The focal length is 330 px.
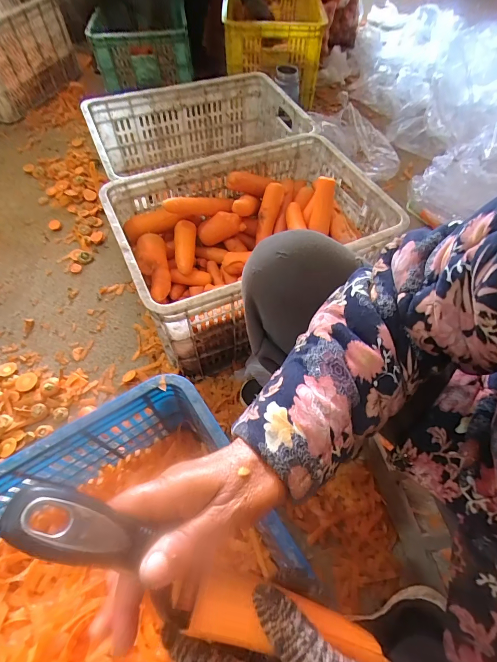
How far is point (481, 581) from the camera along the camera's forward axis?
28.7cm

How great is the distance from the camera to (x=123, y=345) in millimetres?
751

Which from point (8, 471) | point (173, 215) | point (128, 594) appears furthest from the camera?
point (173, 215)

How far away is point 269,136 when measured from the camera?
767 millimetres

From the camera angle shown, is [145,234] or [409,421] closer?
[409,421]

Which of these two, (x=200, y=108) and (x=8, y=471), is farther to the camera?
(x=200, y=108)

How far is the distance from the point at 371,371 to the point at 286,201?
0.521m

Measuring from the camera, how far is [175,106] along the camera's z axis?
70.6 cm

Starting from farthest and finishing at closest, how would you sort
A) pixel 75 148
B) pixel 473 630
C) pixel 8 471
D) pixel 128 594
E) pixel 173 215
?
pixel 75 148
pixel 173 215
pixel 8 471
pixel 473 630
pixel 128 594

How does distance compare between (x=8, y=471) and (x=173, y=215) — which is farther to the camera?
(x=173, y=215)

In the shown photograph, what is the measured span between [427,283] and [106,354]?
0.671 meters

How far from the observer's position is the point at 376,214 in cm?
63.3

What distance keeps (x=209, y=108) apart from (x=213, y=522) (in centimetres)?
79.3

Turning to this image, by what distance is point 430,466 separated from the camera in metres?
0.349

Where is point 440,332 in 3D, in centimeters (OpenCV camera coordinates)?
(14.6, 0.1, 25.0)

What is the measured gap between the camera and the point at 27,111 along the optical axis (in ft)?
3.225

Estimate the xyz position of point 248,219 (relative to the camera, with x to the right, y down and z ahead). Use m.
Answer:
(-0.001, -0.233, 0.683)

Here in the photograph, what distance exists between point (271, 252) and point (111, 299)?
1.855 feet

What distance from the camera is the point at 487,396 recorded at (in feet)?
1.106

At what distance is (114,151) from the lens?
0.785 metres

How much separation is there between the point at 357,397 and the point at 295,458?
0.074 metres

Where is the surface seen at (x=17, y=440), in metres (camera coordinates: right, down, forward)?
(-0.445, 0.212, 0.632)

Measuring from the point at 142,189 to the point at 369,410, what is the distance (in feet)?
1.886
